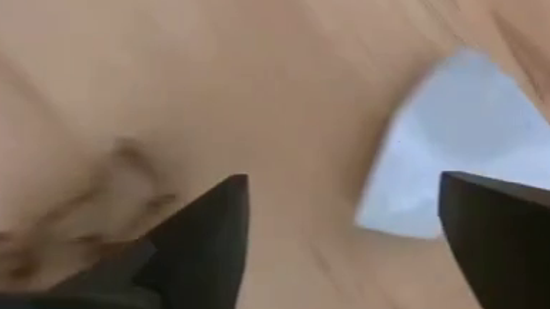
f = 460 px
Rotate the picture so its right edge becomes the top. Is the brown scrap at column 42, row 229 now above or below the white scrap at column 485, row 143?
below

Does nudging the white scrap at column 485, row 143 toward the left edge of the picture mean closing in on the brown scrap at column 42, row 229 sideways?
yes

